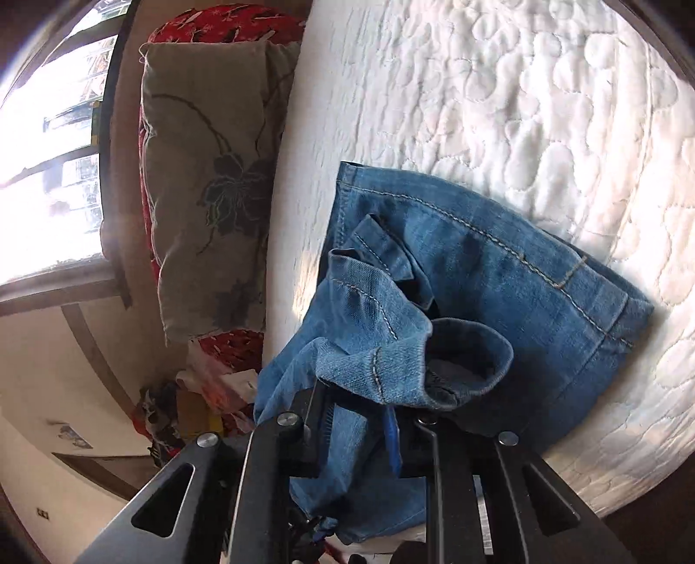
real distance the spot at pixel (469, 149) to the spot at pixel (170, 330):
0.625m
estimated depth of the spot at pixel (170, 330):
0.495m
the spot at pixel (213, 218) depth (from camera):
0.397m
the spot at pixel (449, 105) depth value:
0.101m
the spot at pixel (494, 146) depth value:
0.088m
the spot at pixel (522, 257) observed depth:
0.083m
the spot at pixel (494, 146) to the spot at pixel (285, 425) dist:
0.133m
